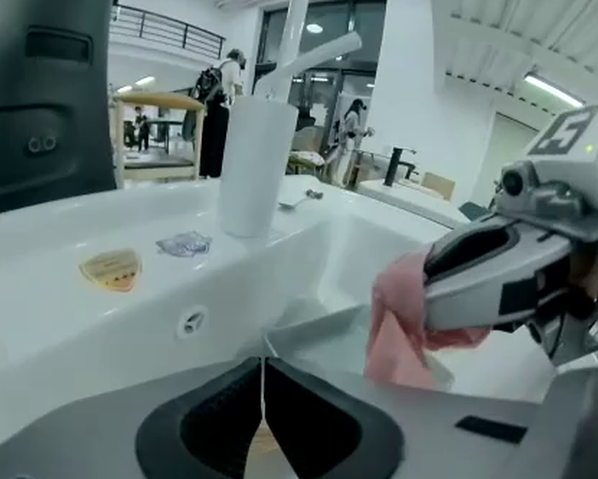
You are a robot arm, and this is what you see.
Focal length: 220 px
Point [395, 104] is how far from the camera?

414 cm

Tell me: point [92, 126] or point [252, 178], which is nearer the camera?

point [252, 178]

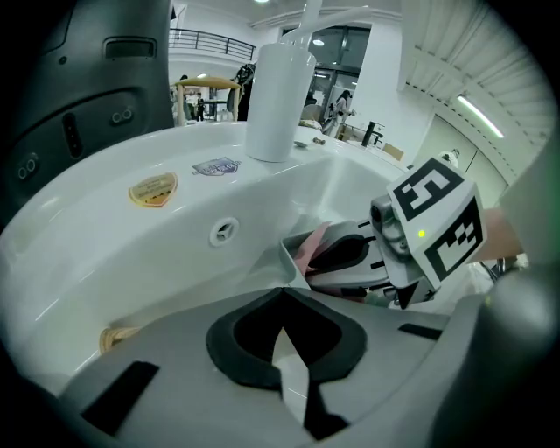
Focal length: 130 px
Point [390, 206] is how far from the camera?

10 cm

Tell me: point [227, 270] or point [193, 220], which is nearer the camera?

point [193, 220]

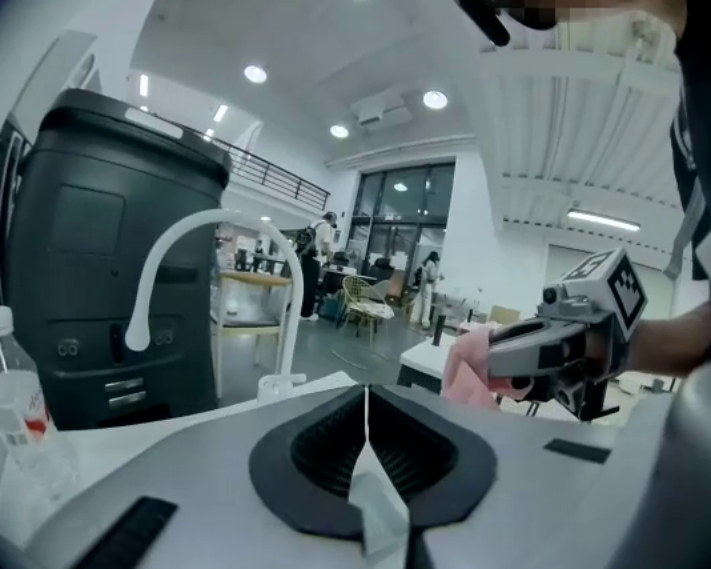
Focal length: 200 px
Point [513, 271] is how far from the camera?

381 cm

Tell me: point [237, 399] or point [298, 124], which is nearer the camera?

point [237, 399]

